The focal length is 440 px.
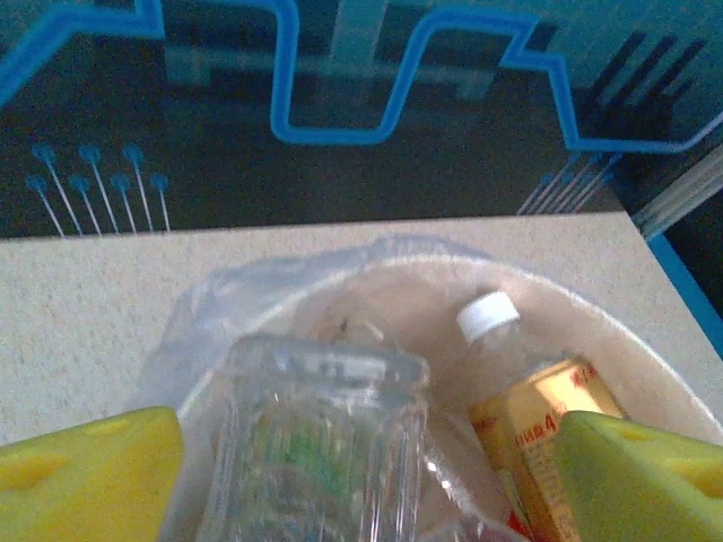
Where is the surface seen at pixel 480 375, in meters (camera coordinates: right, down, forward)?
(0.059, 0.052, 0.216)

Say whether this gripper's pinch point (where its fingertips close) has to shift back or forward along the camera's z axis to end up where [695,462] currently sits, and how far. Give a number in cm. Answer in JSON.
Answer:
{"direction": "back", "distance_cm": 2.4}

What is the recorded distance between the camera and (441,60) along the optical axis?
0.412m

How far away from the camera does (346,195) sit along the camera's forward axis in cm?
54.9

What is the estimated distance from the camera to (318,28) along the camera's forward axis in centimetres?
35.8

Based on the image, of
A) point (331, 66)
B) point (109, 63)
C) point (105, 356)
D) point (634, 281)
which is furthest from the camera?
point (634, 281)

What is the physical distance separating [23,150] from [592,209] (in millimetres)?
759

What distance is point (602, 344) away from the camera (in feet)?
0.760

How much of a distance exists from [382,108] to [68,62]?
27.0cm

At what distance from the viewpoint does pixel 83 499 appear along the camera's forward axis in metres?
0.064

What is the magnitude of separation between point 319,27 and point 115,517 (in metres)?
0.373

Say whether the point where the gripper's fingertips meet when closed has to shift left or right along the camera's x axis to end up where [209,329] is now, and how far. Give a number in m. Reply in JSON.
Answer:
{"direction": "left", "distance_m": 0.060}

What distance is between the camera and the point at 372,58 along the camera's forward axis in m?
0.393

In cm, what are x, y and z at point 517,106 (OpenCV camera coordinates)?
(17.3, -18.1, 48.4)

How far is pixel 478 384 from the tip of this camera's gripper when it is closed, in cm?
13.6

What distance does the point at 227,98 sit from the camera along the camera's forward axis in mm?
393

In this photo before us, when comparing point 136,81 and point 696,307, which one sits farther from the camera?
point 696,307

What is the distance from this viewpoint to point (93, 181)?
0.435 metres

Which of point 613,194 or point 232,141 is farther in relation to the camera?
point 613,194

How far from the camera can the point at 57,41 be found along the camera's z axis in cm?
32.0

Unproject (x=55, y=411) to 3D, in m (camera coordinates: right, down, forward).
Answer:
(-0.281, 0.130, 0.401)

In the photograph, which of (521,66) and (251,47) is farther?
(521,66)

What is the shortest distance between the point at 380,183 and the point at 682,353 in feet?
1.628

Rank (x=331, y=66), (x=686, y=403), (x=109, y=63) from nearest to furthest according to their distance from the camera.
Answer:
(x=686, y=403) → (x=109, y=63) → (x=331, y=66)

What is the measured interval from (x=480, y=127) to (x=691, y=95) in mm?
277

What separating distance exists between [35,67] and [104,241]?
0.694 ft

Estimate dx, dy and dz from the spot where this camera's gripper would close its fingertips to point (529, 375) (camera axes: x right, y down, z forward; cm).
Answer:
(7.4, 1.3, 10.3)
